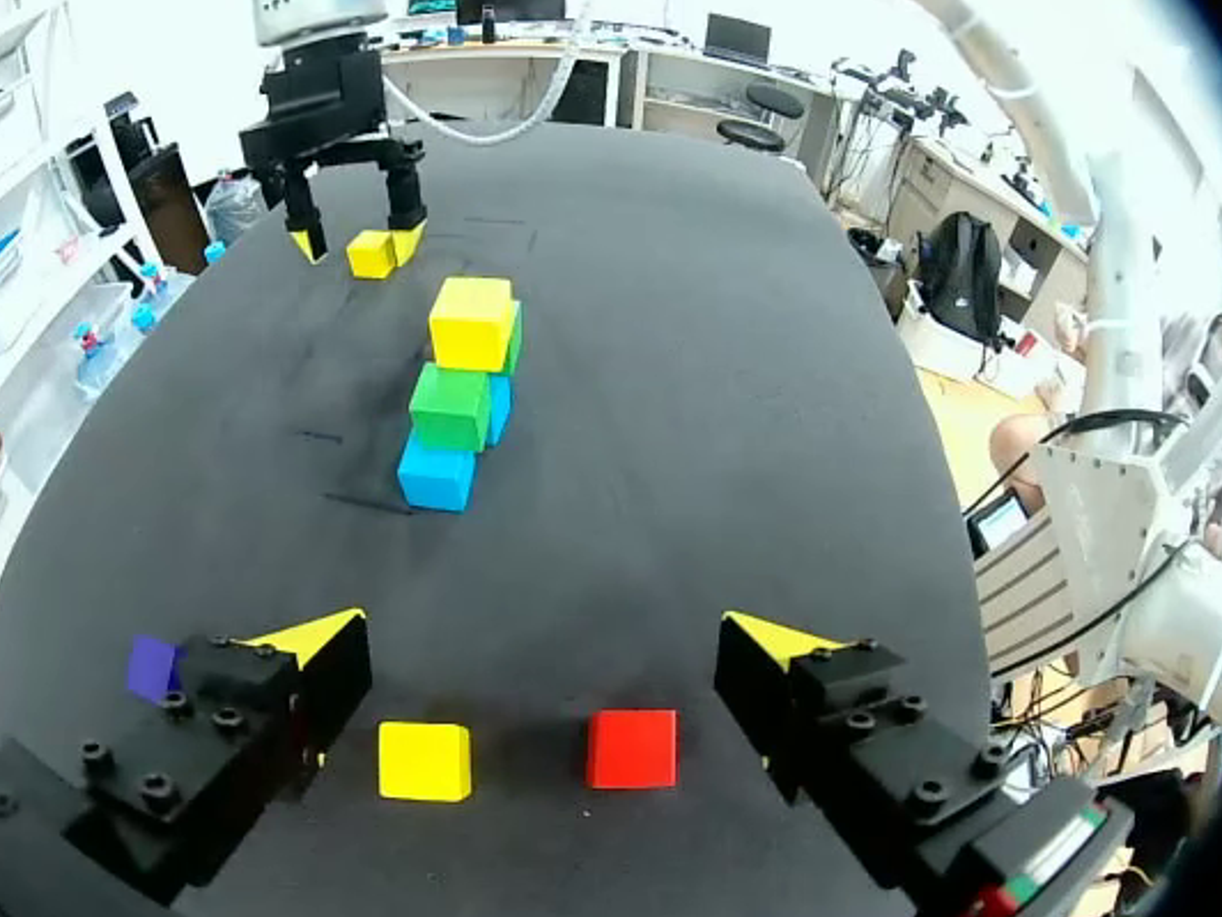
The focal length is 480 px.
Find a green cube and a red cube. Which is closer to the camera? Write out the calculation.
Green cube: pixel (451, 398), depth: about 20.7 cm
Red cube: pixel (635, 743), depth: about 14.8 cm
Comparison: 14.8 < 20.7
Closer: red cube
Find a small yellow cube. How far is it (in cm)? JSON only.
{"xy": [373, 253], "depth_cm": 34.6}
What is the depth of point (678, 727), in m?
0.175
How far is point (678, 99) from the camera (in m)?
2.091
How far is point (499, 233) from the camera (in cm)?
40.8
